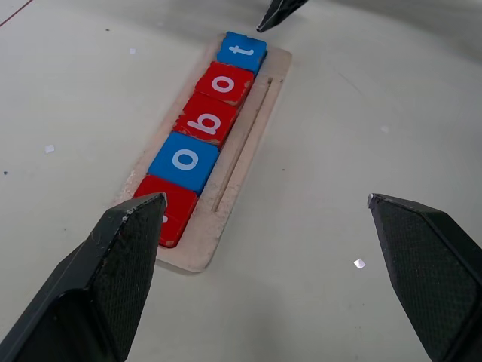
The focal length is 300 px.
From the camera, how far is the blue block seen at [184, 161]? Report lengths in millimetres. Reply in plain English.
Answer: The blue block seen at [184, 161] appears at a camera distance of 166mm.
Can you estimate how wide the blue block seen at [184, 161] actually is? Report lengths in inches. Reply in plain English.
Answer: The physical width of the blue block seen at [184, 161] comes out to 1.2in.
